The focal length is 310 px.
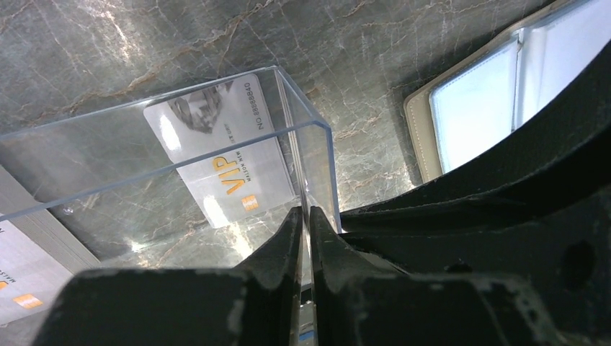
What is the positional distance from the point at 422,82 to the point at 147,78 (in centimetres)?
14.8

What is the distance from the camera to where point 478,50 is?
0.584 feet

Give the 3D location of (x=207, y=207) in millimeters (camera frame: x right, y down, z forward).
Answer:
(-63, 20, 192)

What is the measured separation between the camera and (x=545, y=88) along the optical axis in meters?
0.201

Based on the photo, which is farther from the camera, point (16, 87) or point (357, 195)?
point (357, 195)

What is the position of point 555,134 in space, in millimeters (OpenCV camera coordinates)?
(52, -8, 65)

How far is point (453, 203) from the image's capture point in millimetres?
90

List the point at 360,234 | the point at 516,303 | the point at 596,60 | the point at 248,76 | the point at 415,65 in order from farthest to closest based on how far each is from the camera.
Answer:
the point at 415,65 → the point at 248,76 → the point at 360,234 → the point at 596,60 → the point at 516,303

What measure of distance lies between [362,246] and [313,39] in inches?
3.93

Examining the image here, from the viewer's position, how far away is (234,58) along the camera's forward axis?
145 mm

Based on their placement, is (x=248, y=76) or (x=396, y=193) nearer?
(x=248, y=76)

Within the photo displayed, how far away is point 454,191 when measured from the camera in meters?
0.093

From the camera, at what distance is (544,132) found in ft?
0.226

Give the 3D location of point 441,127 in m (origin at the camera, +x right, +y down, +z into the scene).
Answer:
(0.079, -0.029, 0.190)

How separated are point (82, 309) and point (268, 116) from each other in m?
0.144

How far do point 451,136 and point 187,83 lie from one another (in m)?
0.157

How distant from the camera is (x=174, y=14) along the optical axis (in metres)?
0.127

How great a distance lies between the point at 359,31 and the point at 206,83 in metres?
0.080

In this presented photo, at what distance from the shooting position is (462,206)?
0.087 m

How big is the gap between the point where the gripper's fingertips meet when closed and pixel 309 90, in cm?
6.5

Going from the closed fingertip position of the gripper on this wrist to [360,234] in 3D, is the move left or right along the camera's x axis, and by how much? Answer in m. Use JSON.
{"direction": "right", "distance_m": 0.022}

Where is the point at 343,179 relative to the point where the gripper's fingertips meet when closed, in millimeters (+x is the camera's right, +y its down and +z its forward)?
(24, -15, 65)

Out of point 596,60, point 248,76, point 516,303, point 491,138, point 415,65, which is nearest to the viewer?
point 516,303

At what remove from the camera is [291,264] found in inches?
3.21

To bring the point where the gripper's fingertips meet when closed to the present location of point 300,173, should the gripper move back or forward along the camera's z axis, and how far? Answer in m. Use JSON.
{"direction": "forward", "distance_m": 0.045}

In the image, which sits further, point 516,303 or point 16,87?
point 16,87

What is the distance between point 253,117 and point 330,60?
50 millimetres
